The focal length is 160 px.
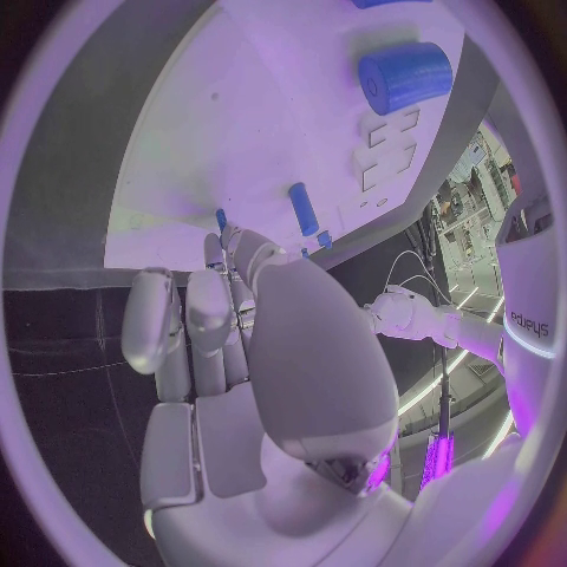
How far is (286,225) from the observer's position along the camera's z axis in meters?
0.22

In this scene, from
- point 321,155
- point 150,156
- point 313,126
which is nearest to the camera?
point 150,156

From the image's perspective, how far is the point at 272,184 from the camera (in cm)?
14.3

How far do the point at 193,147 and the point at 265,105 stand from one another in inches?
1.97

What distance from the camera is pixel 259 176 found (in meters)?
0.13

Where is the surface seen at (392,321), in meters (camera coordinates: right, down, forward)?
(0.267, 0.072, 0.312)

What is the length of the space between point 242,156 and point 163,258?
5.91 inches

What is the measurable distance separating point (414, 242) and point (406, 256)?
0.225 ft

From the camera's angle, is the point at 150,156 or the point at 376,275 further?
the point at 376,275

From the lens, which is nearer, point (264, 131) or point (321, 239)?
point (264, 131)

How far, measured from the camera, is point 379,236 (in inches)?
21.00

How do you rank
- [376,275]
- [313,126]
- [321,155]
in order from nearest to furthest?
[313,126], [321,155], [376,275]

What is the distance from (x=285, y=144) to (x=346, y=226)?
9.07 inches

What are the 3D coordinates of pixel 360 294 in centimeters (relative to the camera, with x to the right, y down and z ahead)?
(40.4, 4.6, 72.0)

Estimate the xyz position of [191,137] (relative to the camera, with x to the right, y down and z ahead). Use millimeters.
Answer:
(-53, -72, 75)

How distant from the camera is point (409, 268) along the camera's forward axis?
62.0cm

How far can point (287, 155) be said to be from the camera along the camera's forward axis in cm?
11.6

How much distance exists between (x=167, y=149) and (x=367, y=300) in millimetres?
830

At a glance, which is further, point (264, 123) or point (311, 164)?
point (311, 164)

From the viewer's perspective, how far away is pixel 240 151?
9.9 centimetres

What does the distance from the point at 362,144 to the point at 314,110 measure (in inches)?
2.54

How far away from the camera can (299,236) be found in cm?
27.3

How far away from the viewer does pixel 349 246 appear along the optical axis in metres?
0.49
